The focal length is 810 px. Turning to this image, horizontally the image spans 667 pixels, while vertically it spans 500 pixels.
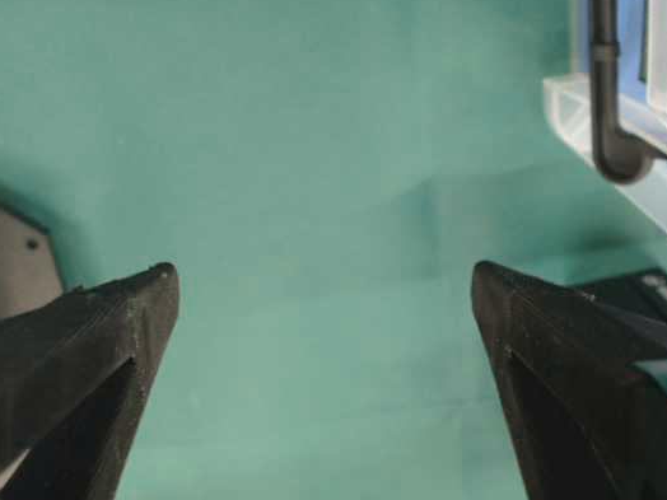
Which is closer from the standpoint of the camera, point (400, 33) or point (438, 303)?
point (400, 33)

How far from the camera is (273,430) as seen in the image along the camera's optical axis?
0.433 m

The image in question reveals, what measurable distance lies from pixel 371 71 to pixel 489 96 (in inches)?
2.18

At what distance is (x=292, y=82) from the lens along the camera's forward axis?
360 millimetres

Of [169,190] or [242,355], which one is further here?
[242,355]

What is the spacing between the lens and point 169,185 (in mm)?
374

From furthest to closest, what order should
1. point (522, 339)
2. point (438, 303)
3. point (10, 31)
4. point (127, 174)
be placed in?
point (438, 303) → point (127, 174) → point (10, 31) → point (522, 339)

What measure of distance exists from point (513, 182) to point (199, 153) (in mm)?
148

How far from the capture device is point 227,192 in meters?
0.378

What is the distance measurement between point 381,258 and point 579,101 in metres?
0.119

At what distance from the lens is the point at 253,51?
0.353 m

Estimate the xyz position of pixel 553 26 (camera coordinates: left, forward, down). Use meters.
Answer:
(-0.097, 0.359, -0.099)

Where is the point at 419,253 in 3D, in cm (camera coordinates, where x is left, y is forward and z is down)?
(-4.2, 39.8, 0.2)

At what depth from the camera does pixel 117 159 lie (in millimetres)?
367

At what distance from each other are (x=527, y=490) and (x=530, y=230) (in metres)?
0.278

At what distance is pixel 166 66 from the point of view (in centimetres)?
35.3

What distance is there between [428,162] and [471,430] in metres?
0.156

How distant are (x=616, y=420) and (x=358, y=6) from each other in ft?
0.933

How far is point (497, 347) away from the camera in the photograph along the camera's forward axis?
13.7 centimetres

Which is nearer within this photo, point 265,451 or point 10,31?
point 10,31

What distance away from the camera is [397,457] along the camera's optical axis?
0.447 metres

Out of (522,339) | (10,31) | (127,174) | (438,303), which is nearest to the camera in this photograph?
(522,339)

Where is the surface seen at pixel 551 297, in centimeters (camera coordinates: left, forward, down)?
(-3.6, 13.4, 0.8)
